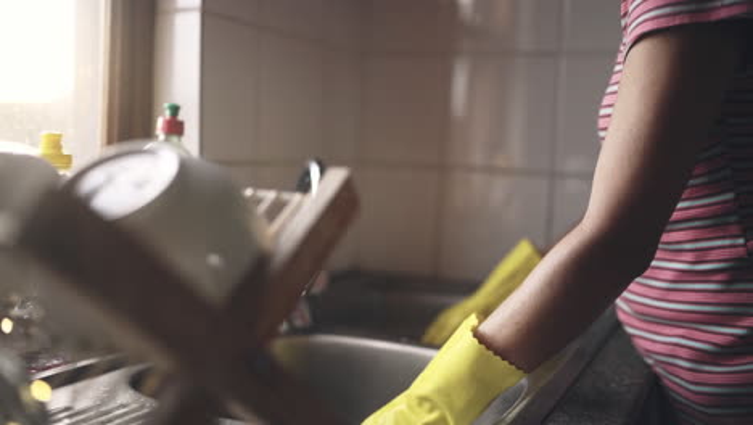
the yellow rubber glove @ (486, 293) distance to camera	1.46 metres.
